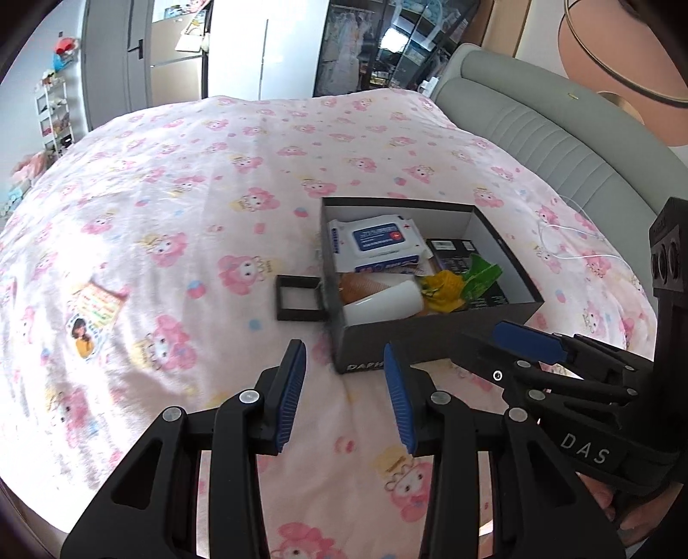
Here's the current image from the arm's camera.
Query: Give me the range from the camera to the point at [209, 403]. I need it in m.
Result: 0.248
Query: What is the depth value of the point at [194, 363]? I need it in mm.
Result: 275
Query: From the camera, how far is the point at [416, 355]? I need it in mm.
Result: 320
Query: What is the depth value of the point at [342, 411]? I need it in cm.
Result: 27.7
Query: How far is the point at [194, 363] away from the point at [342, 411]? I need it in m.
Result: 0.188
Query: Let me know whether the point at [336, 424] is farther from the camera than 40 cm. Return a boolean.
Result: false
